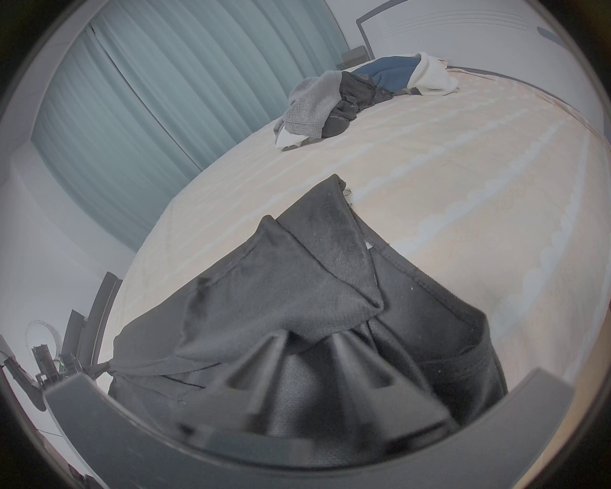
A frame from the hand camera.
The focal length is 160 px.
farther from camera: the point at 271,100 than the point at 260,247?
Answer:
Yes.
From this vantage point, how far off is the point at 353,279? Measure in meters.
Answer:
0.106 meters.
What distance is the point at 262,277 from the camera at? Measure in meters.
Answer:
0.143 meters.
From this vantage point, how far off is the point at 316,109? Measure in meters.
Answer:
0.259 meters.
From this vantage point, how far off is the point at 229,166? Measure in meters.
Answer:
0.584 meters.
